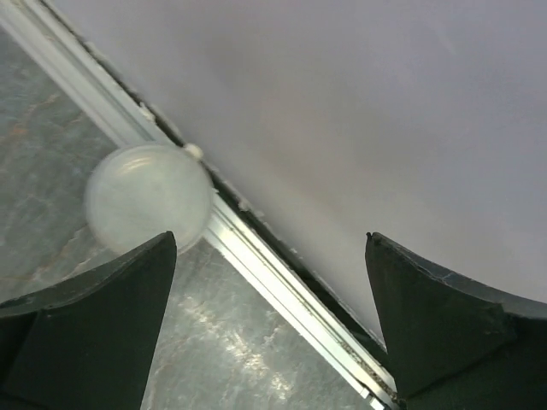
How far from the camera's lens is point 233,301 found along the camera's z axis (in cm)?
33.4

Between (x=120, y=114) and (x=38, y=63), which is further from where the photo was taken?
(x=120, y=114)

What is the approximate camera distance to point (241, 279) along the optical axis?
34.0 cm

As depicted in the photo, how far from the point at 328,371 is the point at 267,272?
0.128 meters

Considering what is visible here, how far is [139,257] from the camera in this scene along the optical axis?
11.1 cm

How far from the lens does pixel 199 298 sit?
323 mm

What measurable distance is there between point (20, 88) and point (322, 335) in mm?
406

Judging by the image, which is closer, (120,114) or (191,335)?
(191,335)

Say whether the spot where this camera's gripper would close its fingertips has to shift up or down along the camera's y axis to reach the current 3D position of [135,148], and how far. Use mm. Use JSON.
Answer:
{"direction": "up", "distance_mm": 48}

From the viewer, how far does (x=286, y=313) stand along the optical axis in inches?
14.28

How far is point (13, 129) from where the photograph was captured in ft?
0.925

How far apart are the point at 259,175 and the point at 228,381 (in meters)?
0.207

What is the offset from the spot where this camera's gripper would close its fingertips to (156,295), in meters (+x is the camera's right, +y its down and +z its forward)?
(-0.042, 0.017, -0.025)

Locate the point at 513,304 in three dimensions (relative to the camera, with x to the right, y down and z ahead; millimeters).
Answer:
(53, 22, 73)

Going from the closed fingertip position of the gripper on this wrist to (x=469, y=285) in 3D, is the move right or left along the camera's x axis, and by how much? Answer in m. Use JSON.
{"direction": "right", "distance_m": 0.054}

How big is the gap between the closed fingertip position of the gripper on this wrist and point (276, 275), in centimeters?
26.3

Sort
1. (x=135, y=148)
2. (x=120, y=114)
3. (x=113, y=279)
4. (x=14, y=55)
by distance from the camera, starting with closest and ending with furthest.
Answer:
(x=113, y=279), (x=135, y=148), (x=14, y=55), (x=120, y=114)

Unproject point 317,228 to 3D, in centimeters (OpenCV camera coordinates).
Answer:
(4.7, 2.4, 35.6)

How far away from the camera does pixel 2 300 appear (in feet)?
0.874

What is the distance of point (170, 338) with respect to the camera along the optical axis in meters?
0.309

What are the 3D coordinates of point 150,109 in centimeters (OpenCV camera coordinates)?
(-13.8, -10.9, 37.5)

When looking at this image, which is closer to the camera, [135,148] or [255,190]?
[135,148]

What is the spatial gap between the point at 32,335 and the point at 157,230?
12.3 centimetres

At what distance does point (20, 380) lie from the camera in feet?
0.200

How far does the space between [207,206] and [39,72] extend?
9.13 inches

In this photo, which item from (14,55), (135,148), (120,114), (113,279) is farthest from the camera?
(120,114)

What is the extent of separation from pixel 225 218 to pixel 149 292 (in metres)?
0.273
